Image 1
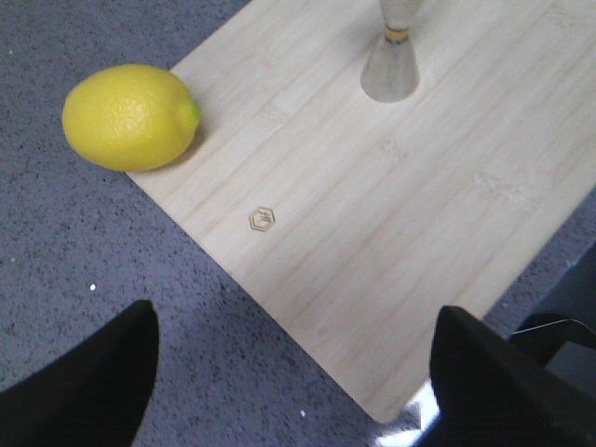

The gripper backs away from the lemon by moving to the right.
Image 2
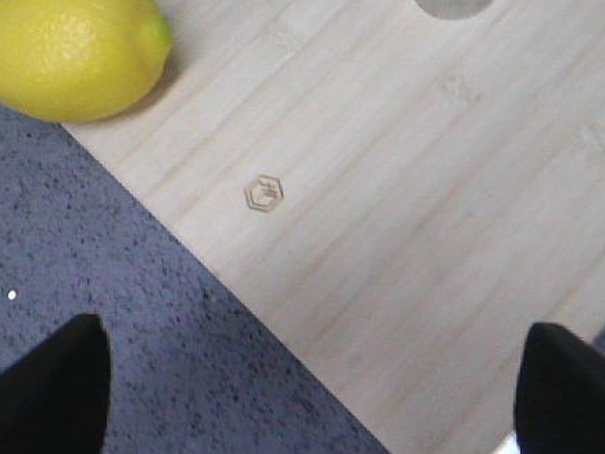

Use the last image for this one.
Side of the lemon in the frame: left.
